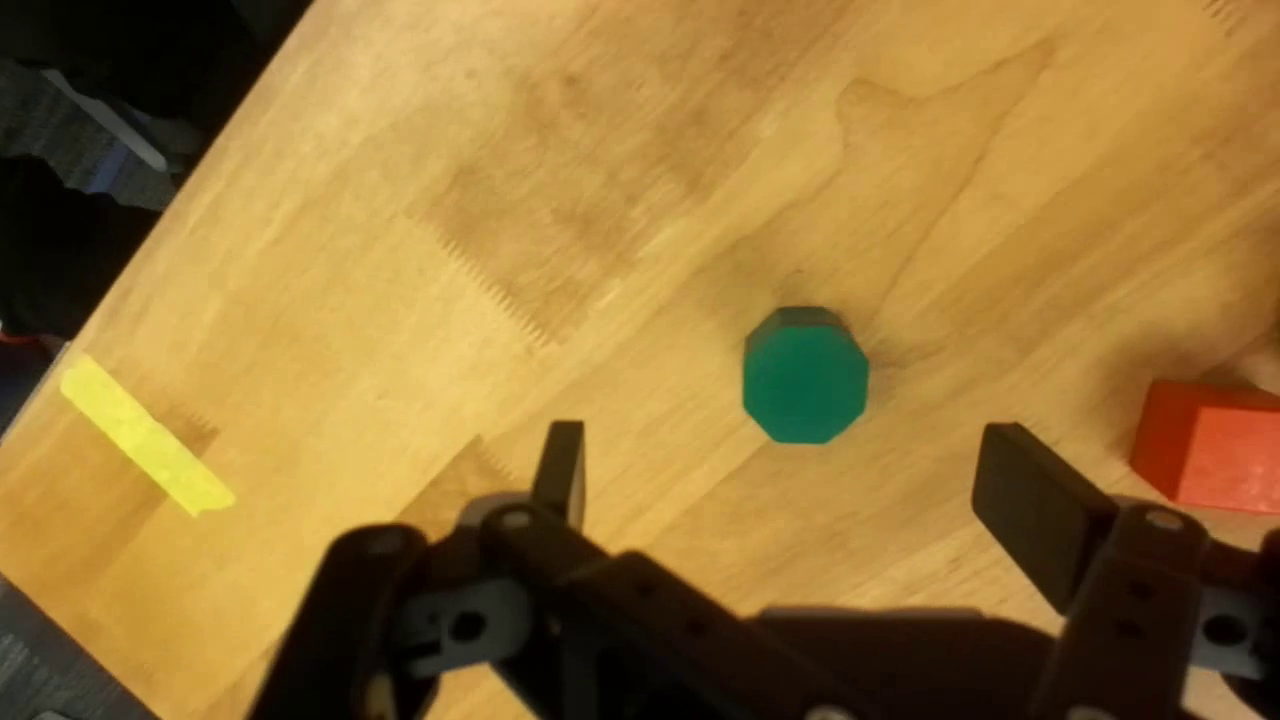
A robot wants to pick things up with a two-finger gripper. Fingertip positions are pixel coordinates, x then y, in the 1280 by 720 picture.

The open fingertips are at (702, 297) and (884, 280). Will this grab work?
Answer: No

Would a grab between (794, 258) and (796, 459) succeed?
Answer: Yes

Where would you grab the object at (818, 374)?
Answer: [[714, 373], [892, 350]]

